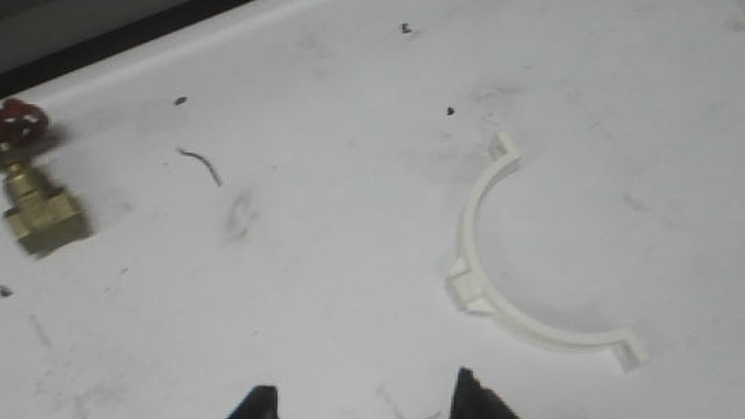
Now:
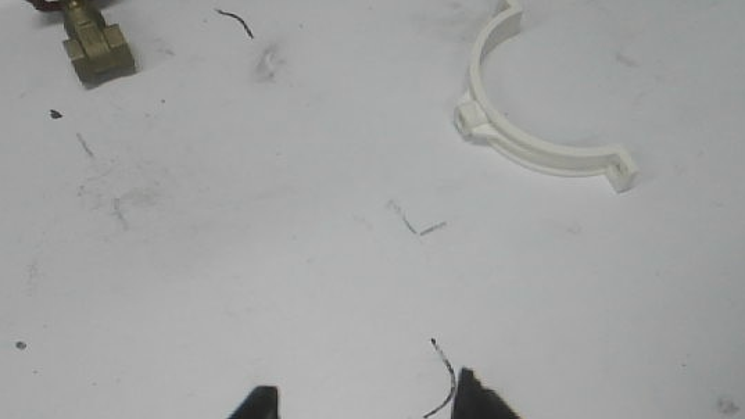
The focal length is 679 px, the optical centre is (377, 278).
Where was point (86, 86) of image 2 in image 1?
[36, 255]
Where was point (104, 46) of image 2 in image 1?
[52, 219]
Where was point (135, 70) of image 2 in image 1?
[89, 232]
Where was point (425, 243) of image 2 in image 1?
out of view
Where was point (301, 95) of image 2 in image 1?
[278, 256]
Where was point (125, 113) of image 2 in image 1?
[81, 287]
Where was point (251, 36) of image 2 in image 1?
[219, 183]
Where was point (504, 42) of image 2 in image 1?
[500, 181]
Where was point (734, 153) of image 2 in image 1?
out of view
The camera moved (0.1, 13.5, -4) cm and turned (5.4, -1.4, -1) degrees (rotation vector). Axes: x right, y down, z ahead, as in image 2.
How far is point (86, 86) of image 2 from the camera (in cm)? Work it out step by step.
In image 1: (36, 255)
Lens distortion: small
With the camera's turn undone = (36, 255) rotated by (-5.4, 1.4, 1) degrees = (56, 313)
Disparity in y = 313 - 86 = 227 px
Pixels from centre = 313 - 278 = 35 px
Depth = (focal length * move down - pixels from centre * move ahead) / disparity = (679 * 13.5 - 35 * (-4)) / 227 = (9166.5 - (-140)) / 227 = 9306.5 / 227 = 41.0 cm
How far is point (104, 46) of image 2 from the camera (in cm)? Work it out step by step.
In image 1: (52, 219)
Lens distortion: small
With the camera's turn undone = (52, 219) rotated by (-5.4, 1.4, 1) degrees = (74, 278)
Disparity in y = 278 - 46 = 232 px
Pixels from centre = 278 - 278 = 0 px
Depth = (focal length * move down - pixels from centre * move ahead) / disparity = (679 * 13.5 - 0 * (-4)) / 232 = (9166.5 - 0) / 232 = 9166.5 / 232 = 39.5 cm
